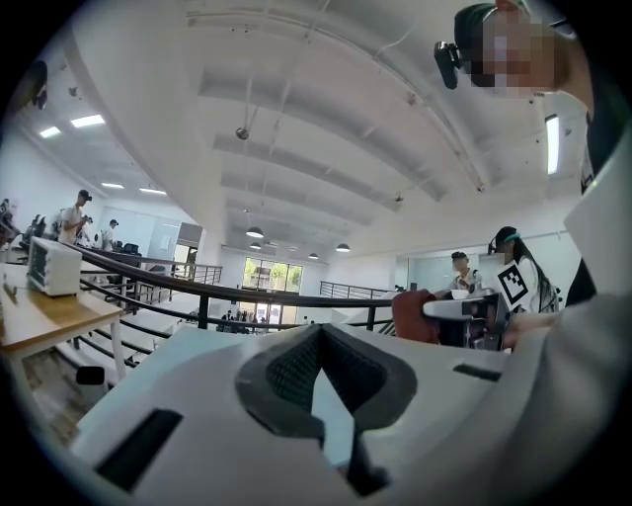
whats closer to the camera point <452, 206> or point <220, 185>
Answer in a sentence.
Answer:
In this photo, of point <452, 206> and point <220, 185>, the one closer to the camera is point <452, 206>.
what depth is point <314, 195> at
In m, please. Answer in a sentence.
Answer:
The estimated depth of point <314, 195> from the camera is 4.6 meters.
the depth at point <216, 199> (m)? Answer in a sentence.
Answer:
Looking through the camera, point <216, 199> is about 4.2 meters away.
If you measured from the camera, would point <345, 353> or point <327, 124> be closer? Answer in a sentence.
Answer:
When point <345, 353> and point <327, 124> are compared by distance to the camera, the closer is point <345, 353>.
